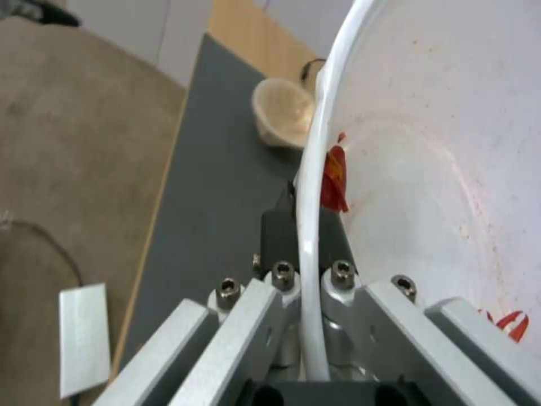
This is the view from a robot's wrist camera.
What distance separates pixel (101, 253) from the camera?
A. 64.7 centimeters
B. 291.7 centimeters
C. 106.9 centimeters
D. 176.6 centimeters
C
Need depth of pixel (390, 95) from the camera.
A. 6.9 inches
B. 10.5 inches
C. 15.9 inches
A
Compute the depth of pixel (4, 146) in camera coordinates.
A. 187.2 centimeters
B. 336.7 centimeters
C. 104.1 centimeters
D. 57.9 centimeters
C
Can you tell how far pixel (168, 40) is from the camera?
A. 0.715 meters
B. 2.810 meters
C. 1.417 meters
C
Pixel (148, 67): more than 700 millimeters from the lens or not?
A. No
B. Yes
B
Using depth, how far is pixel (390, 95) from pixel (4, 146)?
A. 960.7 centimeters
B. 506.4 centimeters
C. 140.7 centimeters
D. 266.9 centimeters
C
